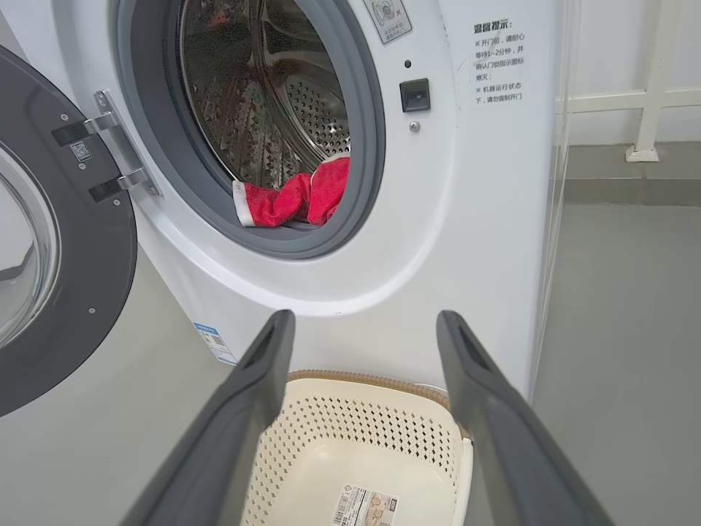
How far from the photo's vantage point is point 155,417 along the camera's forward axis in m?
0.697

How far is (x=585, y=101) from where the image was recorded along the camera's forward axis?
901 millimetres

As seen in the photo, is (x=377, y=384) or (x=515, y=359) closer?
(x=515, y=359)

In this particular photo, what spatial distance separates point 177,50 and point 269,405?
50.2cm

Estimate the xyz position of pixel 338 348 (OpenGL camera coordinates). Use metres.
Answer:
(-0.015, -0.122, -0.509)

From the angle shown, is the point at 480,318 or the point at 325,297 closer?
the point at 480,318

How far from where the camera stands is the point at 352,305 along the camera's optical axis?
0.446 metres

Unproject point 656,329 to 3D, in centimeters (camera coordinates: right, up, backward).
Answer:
(51.6, -11.1, -58.4)

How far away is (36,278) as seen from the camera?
427 millimetres

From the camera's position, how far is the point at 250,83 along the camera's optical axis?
641mm

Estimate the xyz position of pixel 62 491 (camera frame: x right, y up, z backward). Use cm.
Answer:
(-49.6, -39.3, -60.3)

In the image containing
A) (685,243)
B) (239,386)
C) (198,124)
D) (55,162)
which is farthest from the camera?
(685,243)

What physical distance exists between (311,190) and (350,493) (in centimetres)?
41.6

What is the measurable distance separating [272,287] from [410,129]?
32.1cm

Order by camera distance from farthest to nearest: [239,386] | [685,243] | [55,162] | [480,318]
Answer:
[685,243] > [55,162] > [480,318] > [239,386]

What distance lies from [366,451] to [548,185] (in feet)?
1.469

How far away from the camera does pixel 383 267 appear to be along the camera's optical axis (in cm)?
40.0

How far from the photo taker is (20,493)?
62.1 centimetres

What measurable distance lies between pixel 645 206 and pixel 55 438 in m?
1.419

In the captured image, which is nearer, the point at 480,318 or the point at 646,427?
the point at 480,318

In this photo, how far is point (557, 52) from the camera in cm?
21.0

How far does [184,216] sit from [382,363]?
1.165 ft

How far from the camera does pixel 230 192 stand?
0.534 meters
